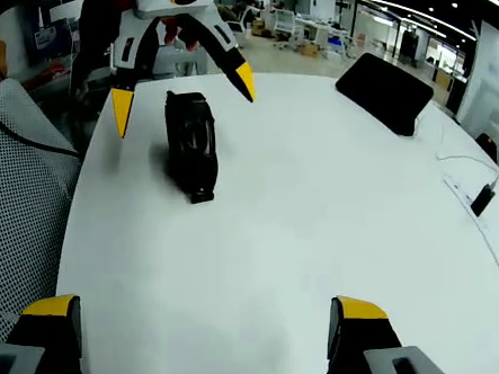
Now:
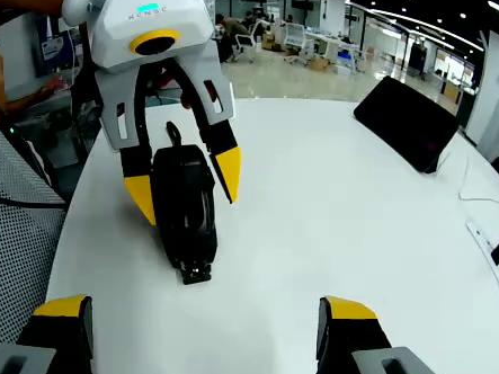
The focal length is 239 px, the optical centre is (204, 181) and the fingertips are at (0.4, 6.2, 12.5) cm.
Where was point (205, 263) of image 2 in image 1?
[209, 184]
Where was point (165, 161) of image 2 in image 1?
[177, 99]
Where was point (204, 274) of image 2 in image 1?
[208, 193]
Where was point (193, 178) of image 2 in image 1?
[198, 111]
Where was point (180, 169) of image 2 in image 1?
[188, 104]
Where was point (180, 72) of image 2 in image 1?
[194, 22]
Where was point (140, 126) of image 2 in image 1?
[143, 67]
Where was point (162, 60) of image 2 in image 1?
[179, 14]
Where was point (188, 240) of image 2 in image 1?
[196, 162]
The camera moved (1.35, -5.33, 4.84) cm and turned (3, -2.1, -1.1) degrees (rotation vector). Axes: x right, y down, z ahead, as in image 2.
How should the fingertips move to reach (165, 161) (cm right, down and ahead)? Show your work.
In image 1: (177, 99)
Lens distortion: too large to triangulate
Depth ≈ 17.9 cm
Right of the camera = (x − centre x) × depth ÷ focal length = (165 − 204) × 17.9 ÷ 239 = -2.9 cm
Down from the camera = (y − centre y) × depth ÷ focal length = (161 − 181) × 17.9 ÷ 239 = -1.5 cm
From the fingertips = (right, down, depth) − fingertips = (-2.9, -1.5, 17.9) − (0.4, 6.2, 12.5) = (-3.3, -7.7, 5.4) cm
Between the fingers? no
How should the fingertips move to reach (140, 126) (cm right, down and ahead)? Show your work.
In image 1: (143, 67)
Lens distortion: too large to triangulate
Depth ≈ 17.6 cm
Right of the camera ≈ -5.0 cm
Down from the camera ≈ -4.2 cm
From the fingertips = (right, down, depth) − fingertips = (-5.0, -4.2, 17.6) − (0.4, 6.2, 12.5) = (-5.4, -10.4, 5.1) cm
Between the fingers? no
